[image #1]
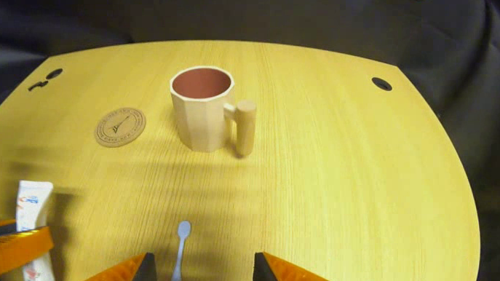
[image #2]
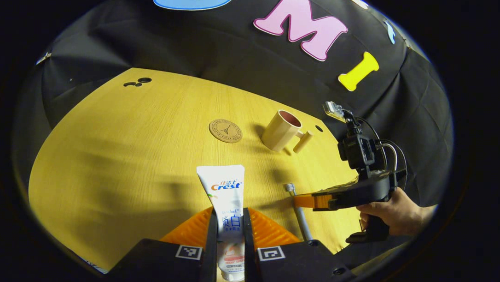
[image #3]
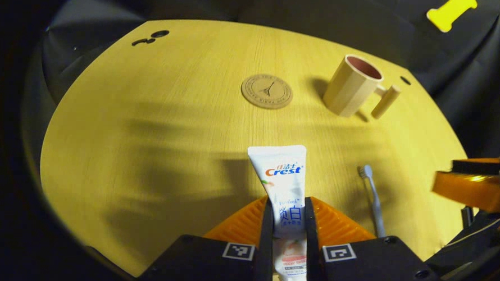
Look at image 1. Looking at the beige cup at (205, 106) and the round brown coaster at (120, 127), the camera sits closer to the beige cup.
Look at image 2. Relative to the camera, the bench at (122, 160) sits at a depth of 0.194 metres.
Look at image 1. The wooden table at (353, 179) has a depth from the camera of 0.298 metres.
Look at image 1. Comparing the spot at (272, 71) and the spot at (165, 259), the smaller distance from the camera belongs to the spot at (165, 259).
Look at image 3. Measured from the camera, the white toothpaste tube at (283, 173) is 0.113 metres away.
